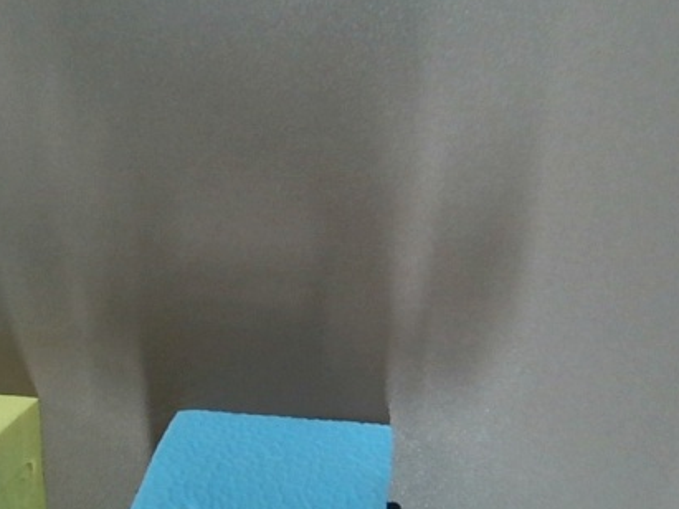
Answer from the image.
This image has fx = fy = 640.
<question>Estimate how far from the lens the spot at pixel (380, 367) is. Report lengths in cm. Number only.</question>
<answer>17.0</answer>
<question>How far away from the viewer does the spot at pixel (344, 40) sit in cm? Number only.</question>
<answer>15.5</answer>
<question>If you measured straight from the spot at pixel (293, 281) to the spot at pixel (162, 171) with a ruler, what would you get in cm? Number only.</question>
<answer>4.3</answer>
